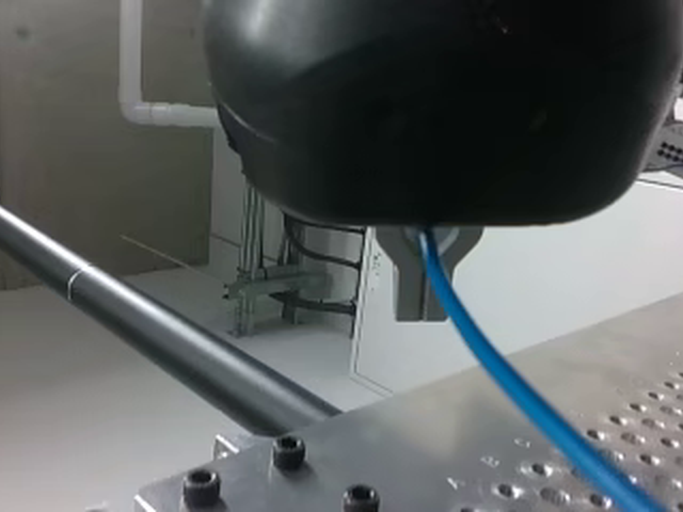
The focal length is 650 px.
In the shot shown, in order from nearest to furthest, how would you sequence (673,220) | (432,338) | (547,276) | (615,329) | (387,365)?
(615,329), (673,220), (547,276), (432,338), (387,365)

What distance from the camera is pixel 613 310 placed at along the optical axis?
124.6cm

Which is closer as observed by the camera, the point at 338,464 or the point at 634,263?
the point at 338,464

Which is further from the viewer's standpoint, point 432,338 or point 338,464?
point 432,338

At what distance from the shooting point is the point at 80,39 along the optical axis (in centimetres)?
210.9

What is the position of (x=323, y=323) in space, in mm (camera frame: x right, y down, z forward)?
(-60, 224, 2153)

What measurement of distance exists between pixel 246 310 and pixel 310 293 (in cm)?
24.0

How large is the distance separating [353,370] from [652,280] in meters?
0.85

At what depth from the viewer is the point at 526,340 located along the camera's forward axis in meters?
1.39

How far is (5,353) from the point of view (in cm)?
174.8

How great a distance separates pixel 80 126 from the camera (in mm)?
2185

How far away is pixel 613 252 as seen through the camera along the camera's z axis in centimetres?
123.5

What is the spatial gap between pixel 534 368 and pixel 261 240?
178.0cm

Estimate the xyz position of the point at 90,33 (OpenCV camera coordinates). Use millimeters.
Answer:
(-790, -704, 2126)

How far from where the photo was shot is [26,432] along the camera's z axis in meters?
1.40

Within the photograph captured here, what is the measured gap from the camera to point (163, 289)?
92.79 inches

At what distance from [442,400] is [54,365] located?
1670mm

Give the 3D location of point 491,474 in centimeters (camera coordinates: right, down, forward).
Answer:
(4.7, 6.8, 19.9)

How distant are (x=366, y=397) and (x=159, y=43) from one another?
1361 mm

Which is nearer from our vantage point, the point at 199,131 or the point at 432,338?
the point at 432,338

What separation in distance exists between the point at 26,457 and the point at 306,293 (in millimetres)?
1026

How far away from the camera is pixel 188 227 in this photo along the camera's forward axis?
2.54m

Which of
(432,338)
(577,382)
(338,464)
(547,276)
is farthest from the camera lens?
(432,338)
